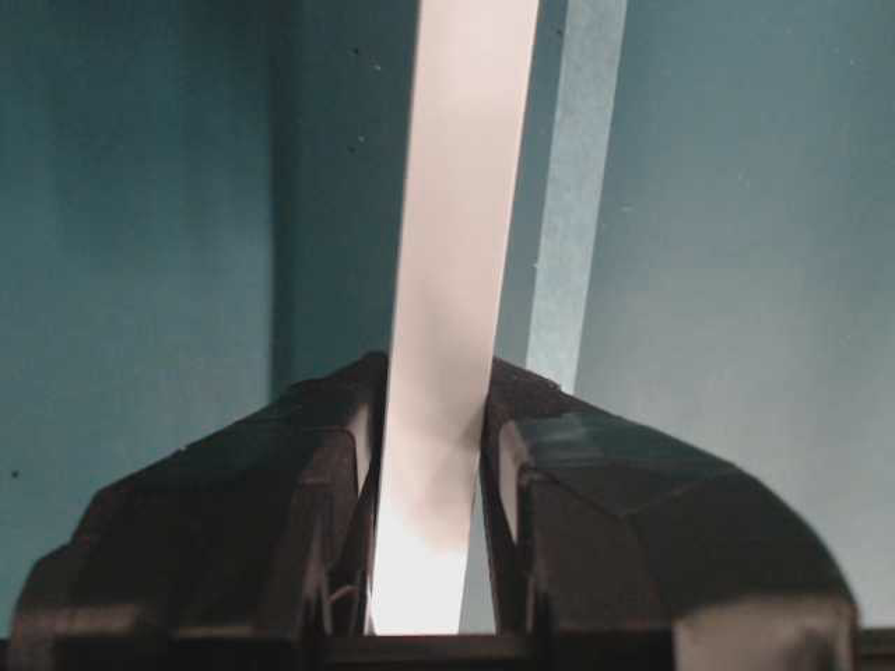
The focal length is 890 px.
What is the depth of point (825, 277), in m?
0.20
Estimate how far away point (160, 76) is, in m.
0.19
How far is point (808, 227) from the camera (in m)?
0.20
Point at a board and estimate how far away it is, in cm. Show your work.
Pixel: (467, 208)
Edge pixels: (394, 308), (497, 321)
Size in the image = √((497 − 394)² + (321 − 308)²) = 104 px
Physical size ≈ 1.5 cm
Distance = focal length × physical size / size in the image = 890 × 1.5 / 104 = 12.8 cm
